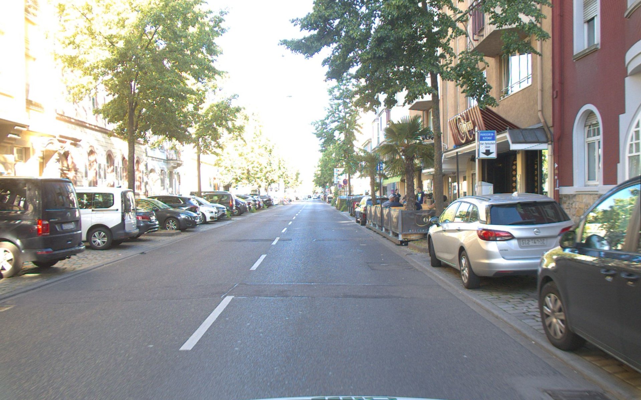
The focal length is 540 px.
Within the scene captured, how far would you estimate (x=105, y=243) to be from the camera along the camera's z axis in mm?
16111

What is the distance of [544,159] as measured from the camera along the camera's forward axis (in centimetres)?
1765

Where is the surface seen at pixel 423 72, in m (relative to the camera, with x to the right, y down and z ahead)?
(2.47, -3.00, 13.68)

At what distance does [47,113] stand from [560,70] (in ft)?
72.0

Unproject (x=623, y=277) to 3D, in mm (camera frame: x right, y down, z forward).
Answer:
(2259, 588, 4097)

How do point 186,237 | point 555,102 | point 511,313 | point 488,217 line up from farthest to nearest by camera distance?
point 186,237 > point 555,102 > point 488,217 > point 511,313

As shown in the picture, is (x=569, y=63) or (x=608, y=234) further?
(x=569, y=63)

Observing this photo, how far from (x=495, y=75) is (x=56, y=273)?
17322 mm

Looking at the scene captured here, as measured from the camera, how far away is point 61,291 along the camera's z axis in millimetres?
9195

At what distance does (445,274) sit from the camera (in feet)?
33.8

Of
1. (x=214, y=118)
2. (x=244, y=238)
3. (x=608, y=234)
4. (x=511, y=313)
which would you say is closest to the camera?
(x=608, y=234)

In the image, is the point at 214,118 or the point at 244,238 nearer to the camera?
the point at 244,238

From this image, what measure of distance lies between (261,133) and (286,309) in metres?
56.9

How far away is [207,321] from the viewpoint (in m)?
6.53

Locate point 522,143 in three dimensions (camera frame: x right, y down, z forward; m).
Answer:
(6.06, -1.57, 16.58)

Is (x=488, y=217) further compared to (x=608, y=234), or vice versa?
(x=488, y=217)

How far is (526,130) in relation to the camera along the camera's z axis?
1621cm

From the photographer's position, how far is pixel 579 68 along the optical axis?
14.9 m

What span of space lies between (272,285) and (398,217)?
864cm

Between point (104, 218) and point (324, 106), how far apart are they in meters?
36.7

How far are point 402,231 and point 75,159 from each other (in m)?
19.2

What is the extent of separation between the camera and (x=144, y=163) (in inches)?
1543

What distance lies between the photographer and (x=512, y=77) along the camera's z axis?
66.6 feet
